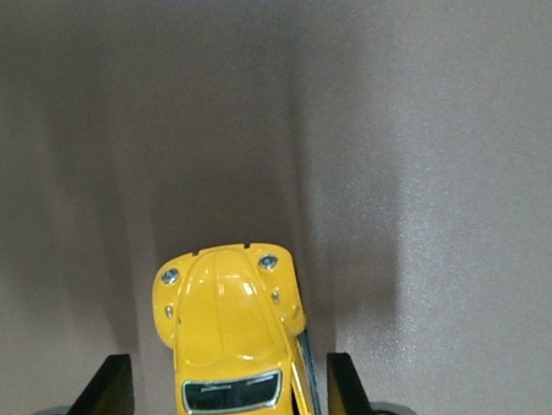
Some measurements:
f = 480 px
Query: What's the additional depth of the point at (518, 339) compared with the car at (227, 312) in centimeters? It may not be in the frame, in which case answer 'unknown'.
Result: 3.2 centimetres
